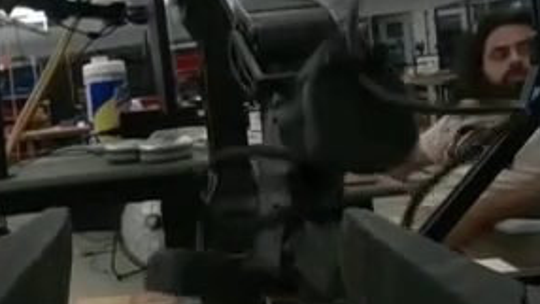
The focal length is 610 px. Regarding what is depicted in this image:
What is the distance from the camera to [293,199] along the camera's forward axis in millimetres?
356

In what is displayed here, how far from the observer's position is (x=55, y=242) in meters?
0.09

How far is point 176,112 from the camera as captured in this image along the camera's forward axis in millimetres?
1285

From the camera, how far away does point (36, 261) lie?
0.259 ft

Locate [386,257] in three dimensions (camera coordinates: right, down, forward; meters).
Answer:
(0.016, 0.015, 0.094)

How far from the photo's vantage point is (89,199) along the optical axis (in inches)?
43.51

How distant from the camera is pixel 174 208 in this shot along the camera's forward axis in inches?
44.32

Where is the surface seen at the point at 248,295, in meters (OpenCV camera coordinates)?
(-0.015, 0.086, 0.377)

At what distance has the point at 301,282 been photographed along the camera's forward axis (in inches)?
14.32

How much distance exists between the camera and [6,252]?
0.262ft

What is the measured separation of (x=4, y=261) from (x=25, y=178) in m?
1.12

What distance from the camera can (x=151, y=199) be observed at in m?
1.12

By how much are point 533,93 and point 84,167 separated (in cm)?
79.7

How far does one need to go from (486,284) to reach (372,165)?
0.26 meters

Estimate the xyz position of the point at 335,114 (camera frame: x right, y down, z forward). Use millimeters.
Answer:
(33, -21, 343)
